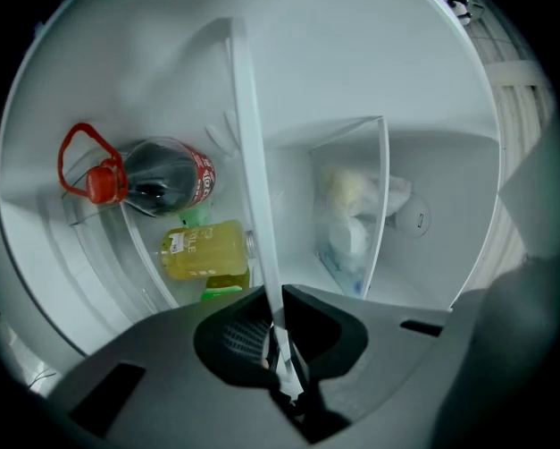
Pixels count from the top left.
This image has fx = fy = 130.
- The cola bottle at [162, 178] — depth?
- 11.3 cm
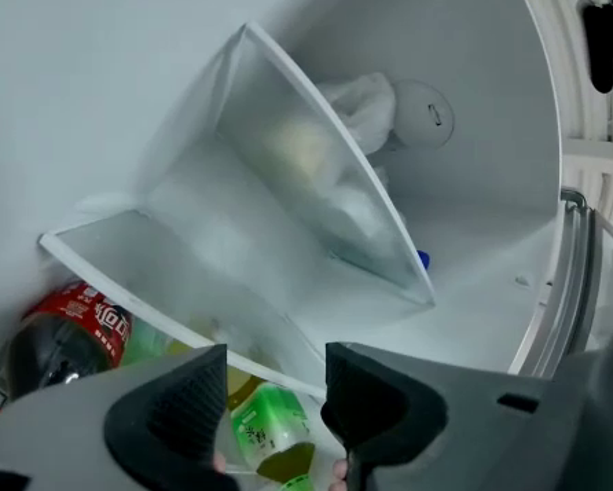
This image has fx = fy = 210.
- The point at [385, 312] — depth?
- 35.1 cm
